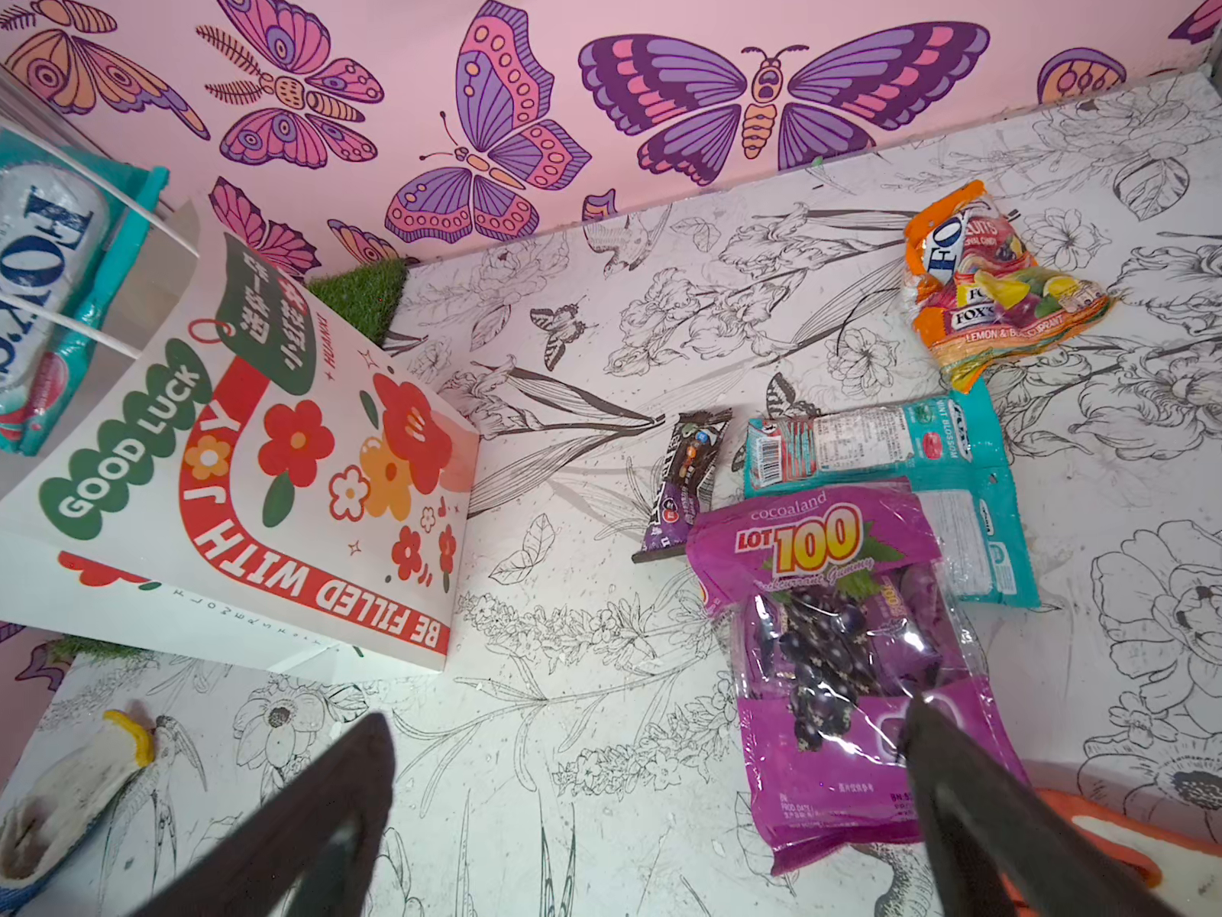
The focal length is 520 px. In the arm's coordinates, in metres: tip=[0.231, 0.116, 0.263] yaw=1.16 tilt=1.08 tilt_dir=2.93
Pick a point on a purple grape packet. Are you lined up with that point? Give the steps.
Purple grape packet: pixel (824, 636)
Where the gripper would land if it went straight down: (793, 787)
Error right in the picture ≈ 0.028 m
Error up in the picture ≈ 0.059 m
Picture right, in the arm's axes = (cos(yaw), sin(yaw)) = (cos(1.16), sin(1.16)) = (0.399, 0.917)
Picture up, in the arm's axes = (-sin(yaw), cos(yaw)) = (-0.917, 0.399)
Move = error right × picture right + error up × picture up = 0.028 × (0.399, 0.917) + 0.059 × (-0.917, 0.399) = (-0.043, 0.049) m
New position = tip + move = (0.231, 0.116) + (-0.043, 0.049) = (0.188, 0.165) m
Length of the move = √((-0.043)² + 0.049²) = 0.065 m
Lined up (within 0.02 m)? 0.065 ≥ 0.02, so no
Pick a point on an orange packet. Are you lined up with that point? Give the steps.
Orange packet: pixel (990, 295)
Where the gripper would land if it went straight down: (793, 787)
Error right in the picture ≈ 0.168 m
Error up in the picture ≈ 0.263 m
Picture right, in the arm's axes = (cos(yaw), sin(yaw)) = (cos(1.16), sin(1.16)) = (0.399, 0.917)
Picture up, in the arm's axes = (-sin(yaw), cos(yaw)) = (-0.917, 0.399)
Move = error right × picture right + error up × picture up = 0.168 × (0.399, 0.917) + 0.263 × (-0.917, 0.399) = (-0.174, 0.259) m
New position = tip + move = (0.231, 0.116) + (-0.174, 0.259) = (0.057, 0.375) m
Length of the move = √((-0.174)² + 0.259²) = 0.312 m
Lined up (within 0.02 m)? 0.312 ≥ 0.02, so no
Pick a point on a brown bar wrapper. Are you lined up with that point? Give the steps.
Brown bar wrapper: pixel (686, 477)
Where the gripper would land if it went straight down: (793, 787)
Error right in the picture ≈ -0.055 m
Error up in the picture ≈ 0.186 m
Picture right, in the arm's axes = (cos(yaw), sin(yaw)) = (cos(1.16), sin(1.16)) = (0.399, 0.917)
Picture up, in the arm's axes = (-sin(yaw), cos(yaw)) = (-0.917, 0.399)
Move = error right × picture right + error up × picture up = -0.055 × (0.399, 0.917) + 0.186 × (-0.917, 0.399) = (-0.193, 0.024) m
New position = tip + move = (0.231, 0.116) + (-0.193, 0.024) = (0.038, 0.140) m
Length of the move = √((-0.193)² + 0.024²) = 0.194 m
Lined up (within 0.02 m)? 0.194 ≥ 0.02, so no
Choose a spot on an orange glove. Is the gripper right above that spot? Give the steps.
Orange glove: pixel (1197, 857)
Where the gripper would land if it went straight down: (793, 787)
Error right in the picture ≈ 0.161 m
Error up in the picture ≈ -0.022 m
Picture right, in the arm's axes = (cos(yaw), sin(yaw)) = (cos(1.16), sin(1.16)) = (0.399, 0.917)
Picture up, in the arm's axes = (-sin(yaw), cos(yaw)) = (-0.917, 0.399)
Move = error right × picture right + error up × picture up = 0.161 × (0.399, 0.917) + (-0.022) × (-0.917, 0.399) = (0.084, 0.139) m
New position = tip + move = (0.231, 0.116) + (0.084, 0.139) = (0.315, 0.255) m
Length of the move = √(0.084² + 0.139²) = 0.162 m
Lined up (within 0.02 m)? 0.162 ≥ 0.02, so no
